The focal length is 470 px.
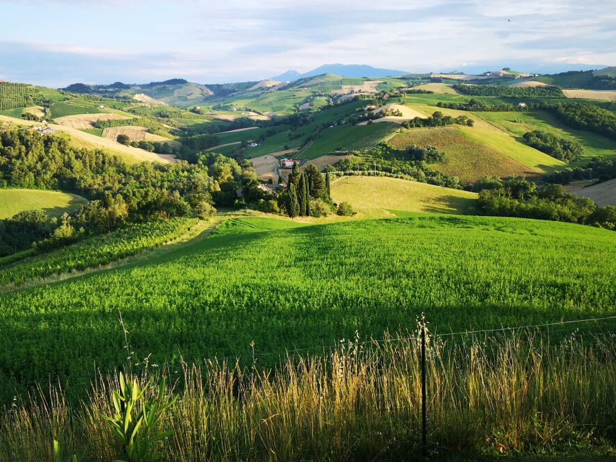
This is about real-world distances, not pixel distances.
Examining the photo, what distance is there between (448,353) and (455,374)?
2.26 ft

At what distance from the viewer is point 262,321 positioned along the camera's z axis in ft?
46.9

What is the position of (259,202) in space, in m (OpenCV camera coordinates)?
(-6.70, -3.94, 62.72)

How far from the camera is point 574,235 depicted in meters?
34.0

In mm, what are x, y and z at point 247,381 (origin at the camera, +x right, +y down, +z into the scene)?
(-1387, 3351, 10477)

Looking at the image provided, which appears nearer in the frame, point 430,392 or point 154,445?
point 154,445

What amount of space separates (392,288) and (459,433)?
11261 millimetres

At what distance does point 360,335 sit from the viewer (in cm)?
1313

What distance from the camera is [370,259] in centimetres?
2475

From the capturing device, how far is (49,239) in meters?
55.7

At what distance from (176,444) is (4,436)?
2643mm

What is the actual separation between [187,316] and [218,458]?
9050 millimetres

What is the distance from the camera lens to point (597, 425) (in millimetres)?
7611

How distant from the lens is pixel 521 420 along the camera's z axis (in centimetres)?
751

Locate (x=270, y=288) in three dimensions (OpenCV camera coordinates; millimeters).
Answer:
(-1568, 2316, 18984)

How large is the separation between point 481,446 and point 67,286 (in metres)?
20.3

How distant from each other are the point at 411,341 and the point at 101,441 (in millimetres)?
6031

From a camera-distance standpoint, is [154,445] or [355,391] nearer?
[154,445]

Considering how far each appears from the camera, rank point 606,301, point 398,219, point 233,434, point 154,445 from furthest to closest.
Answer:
point 398,219 > point 606,301 > point 233,434 > point 154,445

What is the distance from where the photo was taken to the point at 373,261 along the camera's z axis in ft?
79.8

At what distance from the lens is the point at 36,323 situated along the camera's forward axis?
1498 cm

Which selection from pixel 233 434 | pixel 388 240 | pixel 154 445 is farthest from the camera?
pixel 388 240

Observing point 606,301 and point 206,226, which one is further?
point 206,226
